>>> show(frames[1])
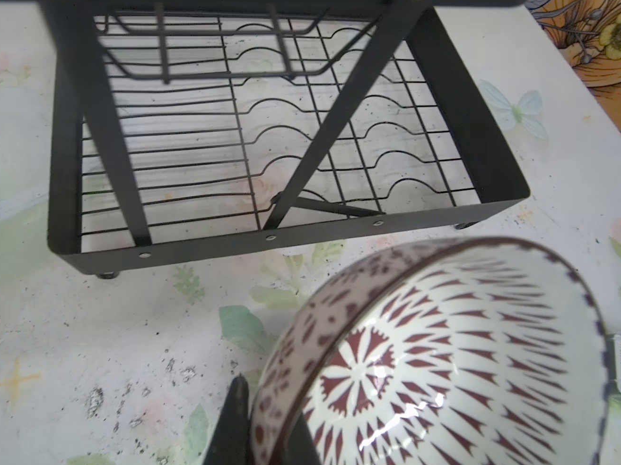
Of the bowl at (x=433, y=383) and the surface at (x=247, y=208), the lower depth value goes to the bowl at (x=433, y=383).
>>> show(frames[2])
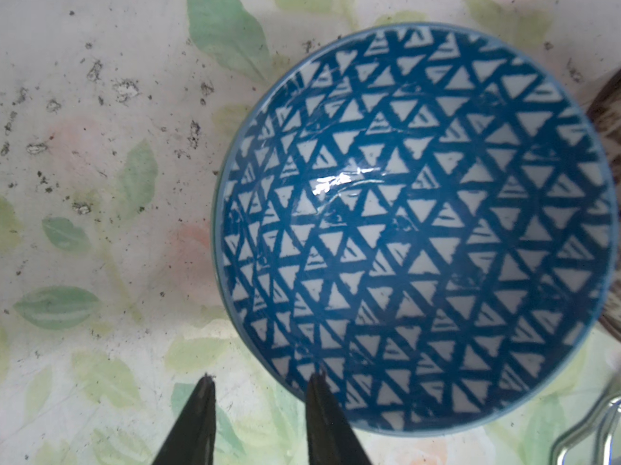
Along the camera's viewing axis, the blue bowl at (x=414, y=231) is 14.9 cm out.
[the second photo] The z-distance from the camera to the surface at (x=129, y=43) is 13.5 cm.
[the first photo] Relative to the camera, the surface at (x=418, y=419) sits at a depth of 13.6 cm.
